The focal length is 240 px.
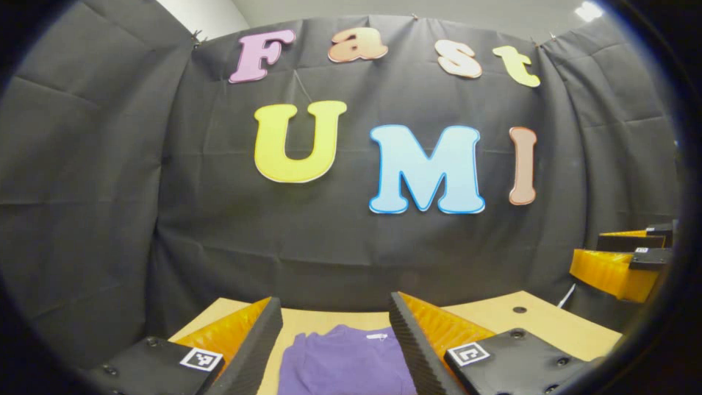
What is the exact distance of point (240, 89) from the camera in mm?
871

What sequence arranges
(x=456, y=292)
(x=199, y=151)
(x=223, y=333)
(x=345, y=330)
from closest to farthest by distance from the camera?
(x=223, y=333) < (x=345, y=330) < (x=456, y=292) < (x=199, y=151)

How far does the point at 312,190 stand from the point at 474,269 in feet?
2.198

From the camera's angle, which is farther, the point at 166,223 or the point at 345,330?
the point at 166,223

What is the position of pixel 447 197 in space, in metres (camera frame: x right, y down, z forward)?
(0.329, 0.001, 0.756)

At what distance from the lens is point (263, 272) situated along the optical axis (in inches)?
30.61

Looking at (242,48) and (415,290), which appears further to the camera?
(242,48)

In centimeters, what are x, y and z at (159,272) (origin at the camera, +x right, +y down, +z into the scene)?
(-92.7, 43.3, 81.1)

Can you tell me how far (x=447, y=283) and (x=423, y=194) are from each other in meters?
0.373

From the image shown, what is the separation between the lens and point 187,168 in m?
0.840

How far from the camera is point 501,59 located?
77.3 centimetres

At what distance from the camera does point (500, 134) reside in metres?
0.759

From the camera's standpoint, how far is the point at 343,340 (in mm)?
502

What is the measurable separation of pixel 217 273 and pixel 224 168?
48.1 cm

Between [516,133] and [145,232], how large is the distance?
5.512 feet

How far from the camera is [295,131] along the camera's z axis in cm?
83.0

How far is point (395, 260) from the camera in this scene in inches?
29.63

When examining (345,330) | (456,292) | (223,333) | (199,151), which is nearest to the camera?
(223,333)

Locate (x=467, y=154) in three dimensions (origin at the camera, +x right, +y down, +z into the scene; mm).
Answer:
(423, -169, 759)

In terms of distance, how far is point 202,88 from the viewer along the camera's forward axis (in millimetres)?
893

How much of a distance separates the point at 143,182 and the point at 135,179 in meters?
0.054

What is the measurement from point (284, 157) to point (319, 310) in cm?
64.7

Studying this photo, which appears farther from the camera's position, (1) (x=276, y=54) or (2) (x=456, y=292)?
(1) (x=276, y=54)
